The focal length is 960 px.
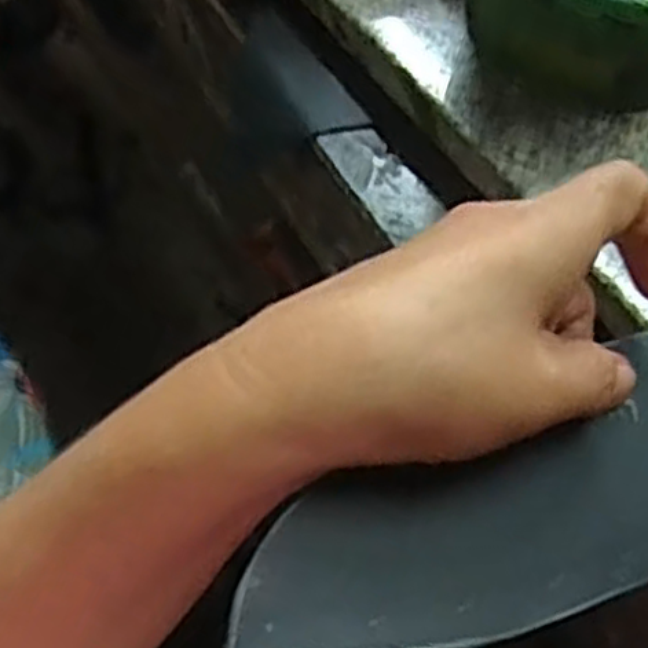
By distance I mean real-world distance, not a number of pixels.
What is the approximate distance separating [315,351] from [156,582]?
0.244 feet

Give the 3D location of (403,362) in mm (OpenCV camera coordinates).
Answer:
(18, 9, 218)

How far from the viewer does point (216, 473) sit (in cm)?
21.7

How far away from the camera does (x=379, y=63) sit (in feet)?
1.260

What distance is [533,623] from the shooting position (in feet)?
0.767

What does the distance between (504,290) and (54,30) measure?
1.318m

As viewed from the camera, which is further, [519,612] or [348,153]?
[348,153]

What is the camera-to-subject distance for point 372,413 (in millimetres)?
216

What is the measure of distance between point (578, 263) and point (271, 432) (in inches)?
3.64

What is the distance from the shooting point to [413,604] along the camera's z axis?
0.738ft

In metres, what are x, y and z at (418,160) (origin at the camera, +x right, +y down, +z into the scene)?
(0.037, -0.063, 0.371)

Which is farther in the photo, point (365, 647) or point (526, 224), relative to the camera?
point (526, 224)

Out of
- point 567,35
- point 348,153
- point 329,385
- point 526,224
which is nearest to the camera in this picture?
point 329,385

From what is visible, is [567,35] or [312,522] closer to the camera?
[312,522]

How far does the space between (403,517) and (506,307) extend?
58 millimetres

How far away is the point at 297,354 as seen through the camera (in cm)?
21.9

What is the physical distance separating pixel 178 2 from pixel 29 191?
86.3 cm

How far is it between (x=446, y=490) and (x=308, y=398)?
5.2 centimetres

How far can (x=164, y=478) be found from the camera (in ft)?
0.718

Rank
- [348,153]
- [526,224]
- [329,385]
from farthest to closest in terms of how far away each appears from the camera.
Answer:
[348,153] > [526,224] > [329,385]

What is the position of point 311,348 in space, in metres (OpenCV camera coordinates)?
(-0.003, 0.006, 0.219)

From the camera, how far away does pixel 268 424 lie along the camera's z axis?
8.38 inches

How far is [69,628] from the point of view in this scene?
0.234 metres
